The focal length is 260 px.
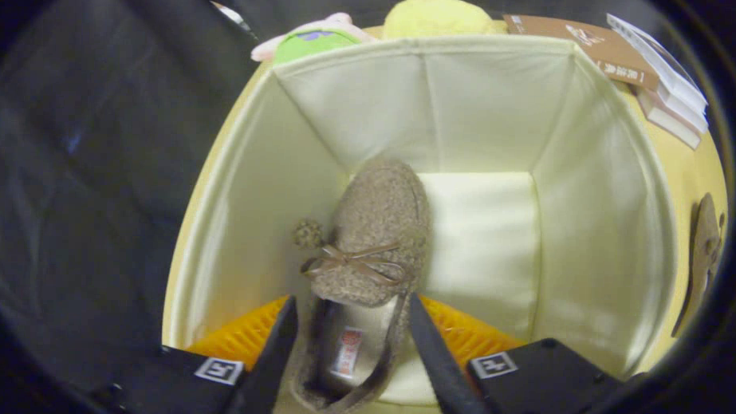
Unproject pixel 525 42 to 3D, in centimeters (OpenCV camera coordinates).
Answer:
(8.6, -10.0, 9.3)

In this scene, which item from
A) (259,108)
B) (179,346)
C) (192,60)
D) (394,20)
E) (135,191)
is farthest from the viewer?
(192,60)

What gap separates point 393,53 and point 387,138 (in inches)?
3.52

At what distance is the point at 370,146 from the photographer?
8.77 inches

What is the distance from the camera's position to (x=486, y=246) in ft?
0.729

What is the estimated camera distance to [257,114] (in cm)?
14.2

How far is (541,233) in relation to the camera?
20.5 centimetres

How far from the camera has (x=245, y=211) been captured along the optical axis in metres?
0.139

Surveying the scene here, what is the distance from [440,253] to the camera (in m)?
0.236

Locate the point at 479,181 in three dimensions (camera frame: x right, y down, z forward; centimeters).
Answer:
(10.9, -2.8, 23.9)

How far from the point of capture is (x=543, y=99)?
0.422ft

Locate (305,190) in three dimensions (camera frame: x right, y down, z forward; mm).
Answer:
(-49, -15, 198)

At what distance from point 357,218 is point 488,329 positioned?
0.126m

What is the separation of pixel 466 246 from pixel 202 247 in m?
0.211

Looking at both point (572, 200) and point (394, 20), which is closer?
point (572, 200)

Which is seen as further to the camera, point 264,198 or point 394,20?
point 394,20

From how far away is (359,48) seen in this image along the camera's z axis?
0.407ft

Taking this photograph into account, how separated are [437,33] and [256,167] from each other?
0.960 ft

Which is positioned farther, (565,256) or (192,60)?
(192,60)

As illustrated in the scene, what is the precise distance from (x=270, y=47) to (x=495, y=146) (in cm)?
38.2

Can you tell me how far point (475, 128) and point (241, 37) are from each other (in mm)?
765

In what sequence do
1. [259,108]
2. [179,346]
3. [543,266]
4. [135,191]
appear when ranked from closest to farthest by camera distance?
[179,346] → [259,108] → [543,266] → [135,191]

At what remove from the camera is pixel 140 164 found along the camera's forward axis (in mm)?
336
